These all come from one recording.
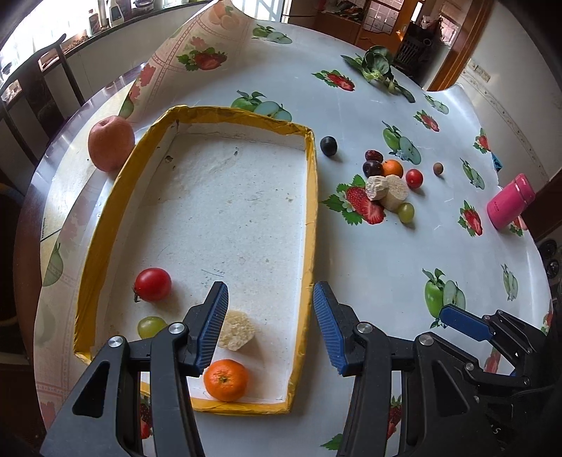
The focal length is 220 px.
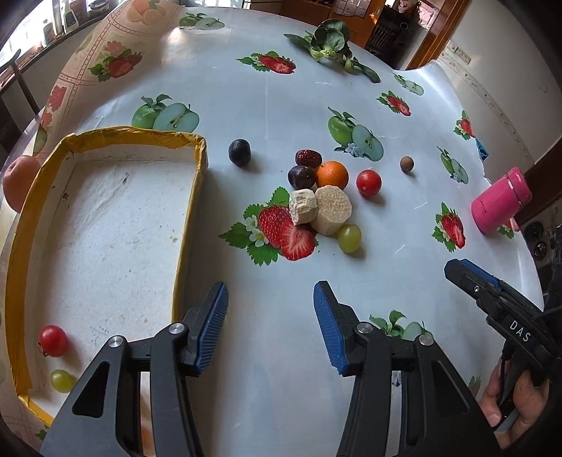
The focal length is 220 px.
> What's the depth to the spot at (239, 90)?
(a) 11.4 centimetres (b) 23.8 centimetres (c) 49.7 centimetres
b
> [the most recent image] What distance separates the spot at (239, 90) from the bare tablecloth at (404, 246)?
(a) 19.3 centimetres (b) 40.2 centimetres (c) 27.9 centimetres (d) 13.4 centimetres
c
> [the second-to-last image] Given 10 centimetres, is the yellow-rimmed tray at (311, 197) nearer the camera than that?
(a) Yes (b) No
b
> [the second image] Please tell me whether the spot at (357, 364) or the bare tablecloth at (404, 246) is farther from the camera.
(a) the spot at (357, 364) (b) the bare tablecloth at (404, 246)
b
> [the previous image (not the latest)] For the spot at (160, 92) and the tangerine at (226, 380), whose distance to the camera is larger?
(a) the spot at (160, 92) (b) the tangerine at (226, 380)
a
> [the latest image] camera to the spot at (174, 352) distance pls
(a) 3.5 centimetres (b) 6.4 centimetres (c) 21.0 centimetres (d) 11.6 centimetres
b
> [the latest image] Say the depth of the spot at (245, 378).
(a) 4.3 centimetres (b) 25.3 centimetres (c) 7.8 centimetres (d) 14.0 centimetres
d
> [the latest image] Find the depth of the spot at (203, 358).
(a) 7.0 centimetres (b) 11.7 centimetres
a
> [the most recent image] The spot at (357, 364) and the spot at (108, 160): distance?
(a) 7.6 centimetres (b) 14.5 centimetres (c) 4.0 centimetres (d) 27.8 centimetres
d
